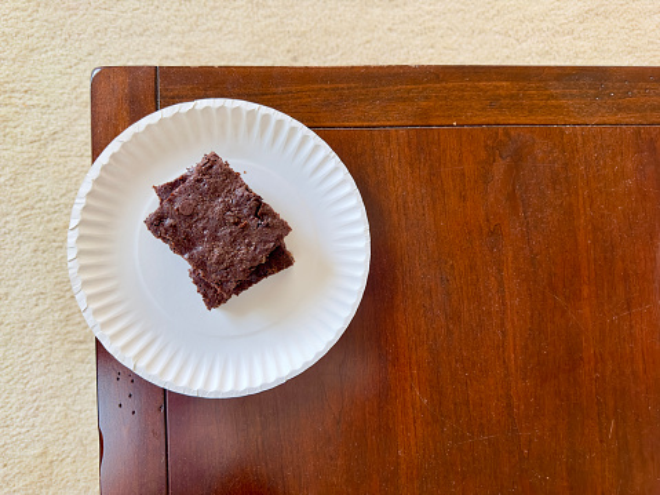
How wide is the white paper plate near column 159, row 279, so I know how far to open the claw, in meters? The white paper plate near column 159, row 279: about 0.227 meters.
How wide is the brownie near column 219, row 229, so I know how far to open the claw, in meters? The brownie near column 219, row 229: about 0.071 meters.
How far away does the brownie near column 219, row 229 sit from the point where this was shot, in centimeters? 58.8 centimeters, roughly.
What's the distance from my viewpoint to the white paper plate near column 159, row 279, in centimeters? 60.9 centimeters from the camera.
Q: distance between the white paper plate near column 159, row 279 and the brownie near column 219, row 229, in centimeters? approx 6.5 centimeters
